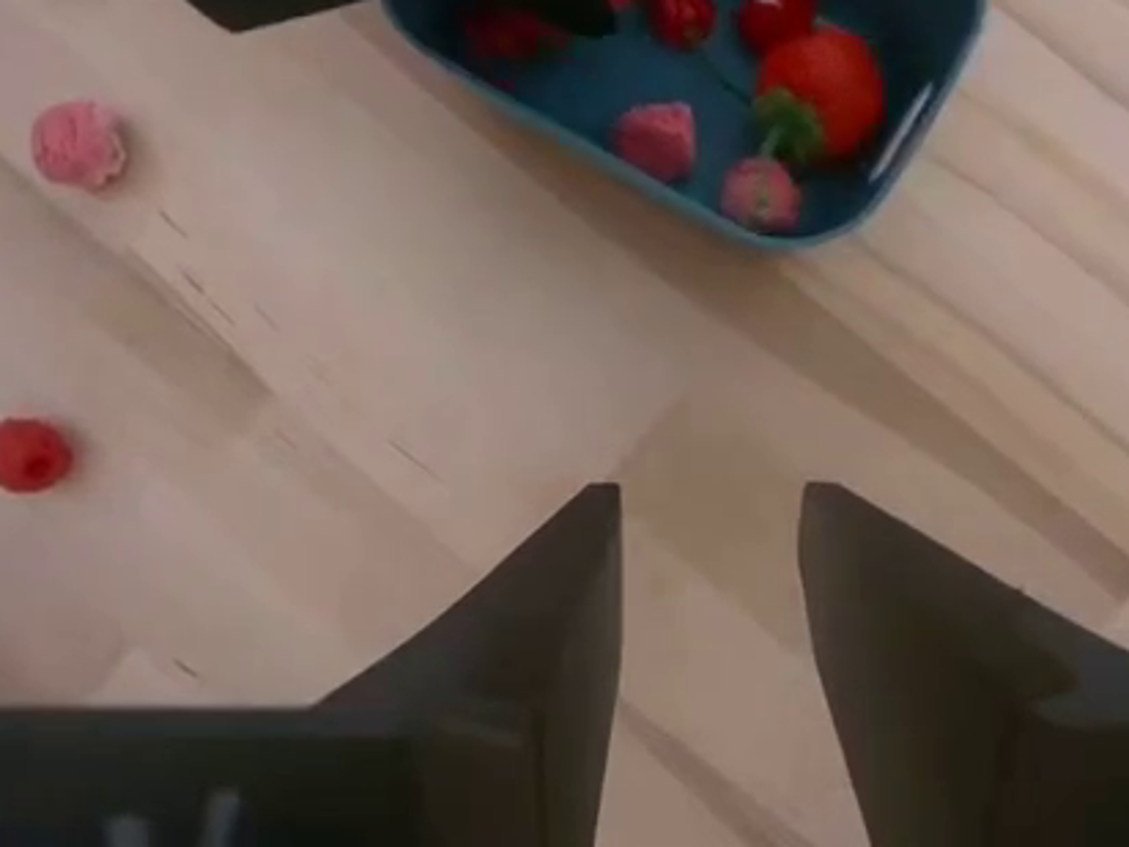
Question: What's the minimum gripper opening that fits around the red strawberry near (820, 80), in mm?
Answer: 38 mm or so.

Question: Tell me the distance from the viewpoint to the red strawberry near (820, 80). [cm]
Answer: Roughly 26.5 cm from the viewpoint.

